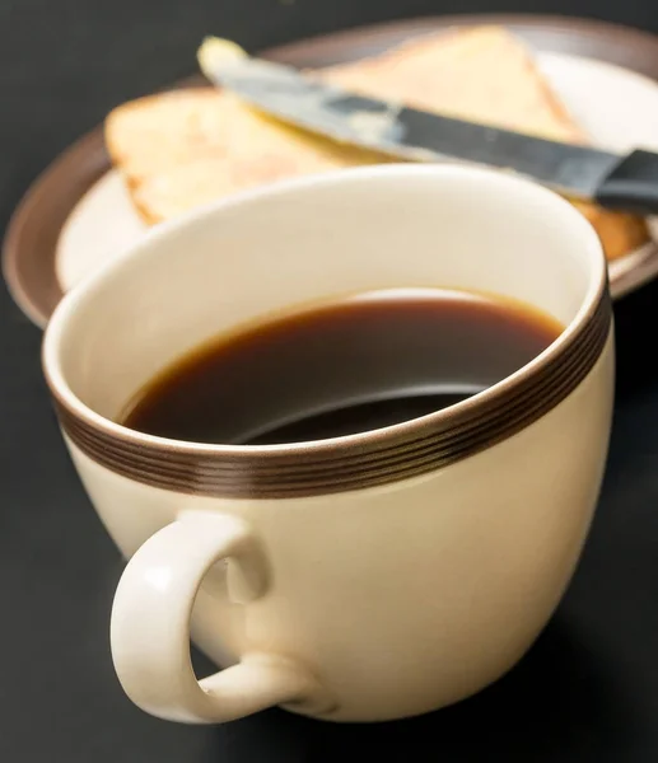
> distance camera the cup handle at pixel 169,627
Give it in centimetres. Digits only.
22.6
> Taking depth into account, what's the distance between point 572,364 and point 206,366 in centimetres? Digits only.
8.8
> please estimate depth for the black coffee
Give it in centimetres. Digits only.
30.7
> Distance from the coffee cup at pixel 349,509 to the cup handle at pixel 169,627 in centimetres? Digits only.
3.0
> What depth would a depth sensor at the camera report for the coffee cup at pixel 349,509 in centimetres? Digits only.
23.1
> What is the distance between the camera and point 206,366 in centimetres? Digits only.
30.6
